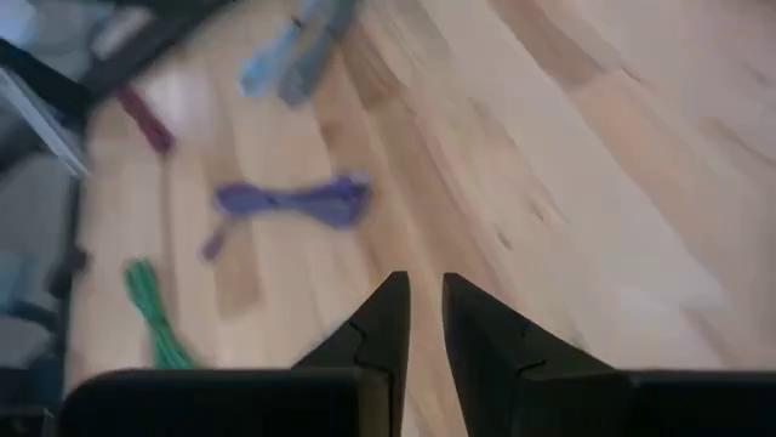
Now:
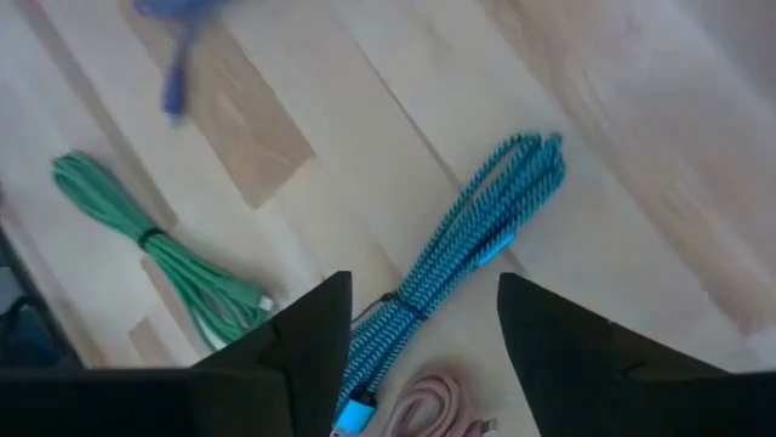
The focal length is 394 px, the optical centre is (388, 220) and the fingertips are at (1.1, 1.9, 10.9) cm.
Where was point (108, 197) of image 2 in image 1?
[148, 291]
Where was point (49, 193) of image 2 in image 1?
[116, 280]
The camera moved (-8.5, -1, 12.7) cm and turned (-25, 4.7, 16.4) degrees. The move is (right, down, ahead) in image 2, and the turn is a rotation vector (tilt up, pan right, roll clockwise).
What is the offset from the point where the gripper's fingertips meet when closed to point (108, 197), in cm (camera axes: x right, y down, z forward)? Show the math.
In image 1: (148, 291)
Lens distortion: small
Corrected for the turn = (148, 291) rotated by (25, -4.7, -16.4) degrees = (114, 191)
Shift in x = 114 - 108 = 6 px, too small to triangulate
Depth ≈ 21.0 cm
Right of the camera ≈ -15.1 cm
Down from the camera ≈ -1.2 cm
From the fingertips = (right, down, depth) - fingertips = (-15.1, -1.2, 21.0) - (1.1, 1.9, 10.9) = (-16.2, -3.1, 10.1) cm
Would the fingertips close on that exact spot? no
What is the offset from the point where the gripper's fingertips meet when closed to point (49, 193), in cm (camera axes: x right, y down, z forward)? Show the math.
In image 1: (116, 280)
Lens distortion: small, but the parallax is too slight for a reliable depth
Depth ≈ 24.8 cm
Right of the camera ≈ -21.7 cm
Down from the camera ≈ -1.7 cm
From the fingertips = (right, down, depth) - fingertips = (-21.7, -1.7, 24.8) - (1.1, 1.9, 10.9) = (-22.8, -3.6, 13.9) cm
Would the fingertips close on that exact spot? no
